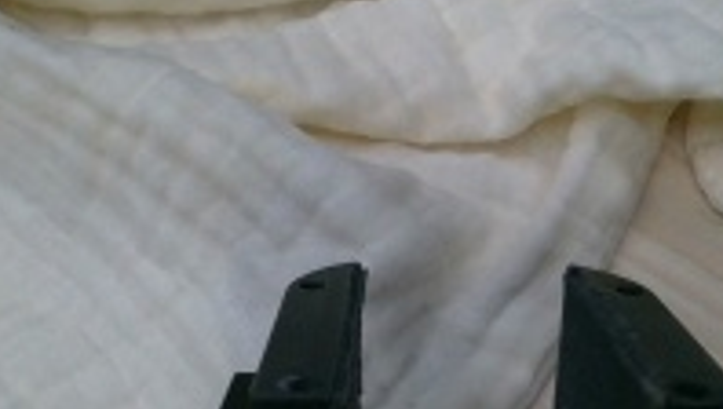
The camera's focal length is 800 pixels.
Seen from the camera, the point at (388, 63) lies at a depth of 16 centimetres.
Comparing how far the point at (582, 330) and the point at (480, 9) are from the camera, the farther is the point at (480, 9).
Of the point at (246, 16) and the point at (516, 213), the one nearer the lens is the point at (516, 213).
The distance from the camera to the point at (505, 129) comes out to 16 centimetres.
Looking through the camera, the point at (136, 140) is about 17 centimetres away.
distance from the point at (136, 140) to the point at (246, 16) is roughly 4 centimetres
